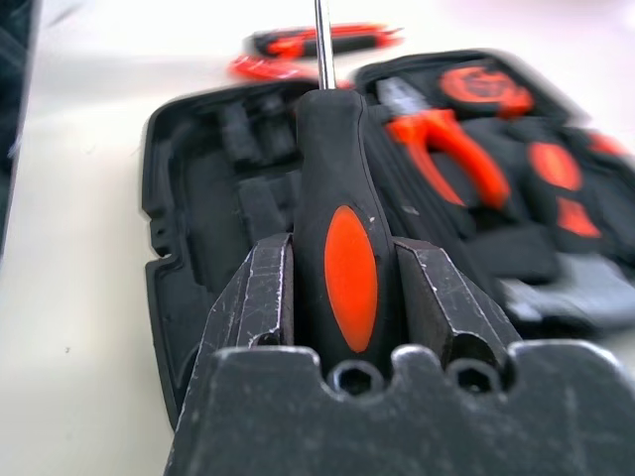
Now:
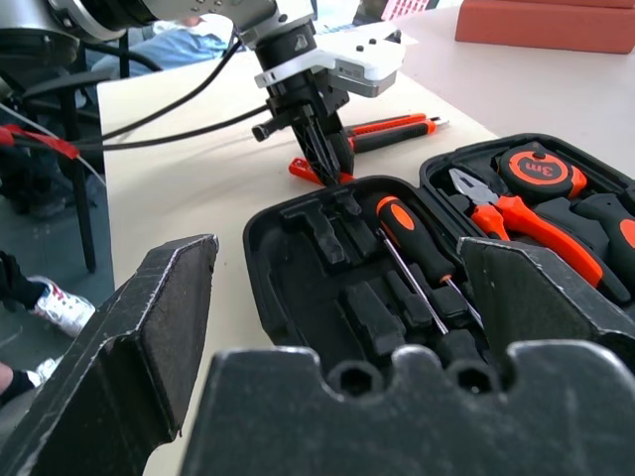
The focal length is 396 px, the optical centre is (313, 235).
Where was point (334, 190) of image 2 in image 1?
[261, 87]
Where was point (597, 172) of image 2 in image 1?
[538, 95]
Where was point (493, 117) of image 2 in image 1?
[462, 35]
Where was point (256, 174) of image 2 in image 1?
[193, 67]
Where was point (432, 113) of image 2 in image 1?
[398, 24]
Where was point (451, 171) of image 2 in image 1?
[392, 79]
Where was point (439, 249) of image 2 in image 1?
[347, 156]
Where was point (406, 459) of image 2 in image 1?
on the gripper
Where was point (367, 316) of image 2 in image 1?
[254, 210]
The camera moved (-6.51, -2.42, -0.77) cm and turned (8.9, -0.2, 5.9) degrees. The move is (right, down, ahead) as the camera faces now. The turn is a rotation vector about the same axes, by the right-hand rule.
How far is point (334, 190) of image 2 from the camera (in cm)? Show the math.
Same point in image 1: (261, 87)
Lens distortion: small
With the camera's turn undone = (261, 87) rotated by (-8.9, 0.2, -5.9) degrees = (253, 159)
Shift in x = 253 - 334 = -81 px
Pixels from centre = 253 - 313 = -60 px
Depth = (focal length × move right - pixels from centre × move ahead) / shift = (396 × (-6.51) - (-60) × (-0.77)) / (-81) = (-2577.96 - 46.2) / (-81) = -2624.16 / (-81) = 32.4 cm
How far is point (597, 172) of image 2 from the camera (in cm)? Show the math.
Same point in image 1: (538, 95)
Lens distortion: small
With the camera's turn undone = (538, 95) rotated by (-8.9, 0.2, -5.9) degrees = (518, 140)
Shift in x = 518 - 597 = -79 px
Pixels from centre = 518 - 313 = 205 px
Depth = (focal length × move right - pixels from centre × move ahead) / shift = (396 × (-6.51) - 205 × (-0.77)) / (-79) = (-2577.96 - (-157.85)) / (-79) = -2420.11 / (-79) = 30.6 cm
